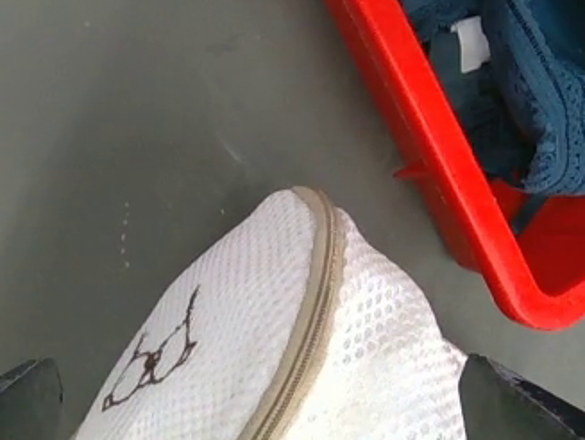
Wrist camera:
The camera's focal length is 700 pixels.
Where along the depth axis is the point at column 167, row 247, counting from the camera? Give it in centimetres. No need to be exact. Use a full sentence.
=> In this image, the depth of the point at column 167, row 247 is roughly 31 centimetres.
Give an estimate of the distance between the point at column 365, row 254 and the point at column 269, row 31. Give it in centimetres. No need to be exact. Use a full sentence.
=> As the crow flies, the point at column 365, row 254 to the point at column 269, row 31 is 14 centimetres.
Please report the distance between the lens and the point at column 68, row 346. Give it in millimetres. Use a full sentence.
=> From where the picture was taken, the point at column 68, row 346 is about 302 millimetres away.
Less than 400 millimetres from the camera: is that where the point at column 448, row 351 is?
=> yes
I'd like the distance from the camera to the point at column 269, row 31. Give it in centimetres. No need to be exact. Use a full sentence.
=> The depth of the point at column 269, row 31 is 32 centimetres.
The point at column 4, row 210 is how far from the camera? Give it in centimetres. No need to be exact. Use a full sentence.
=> The point at column 4, row 210 has a depth from the camera of 29 centimetres.
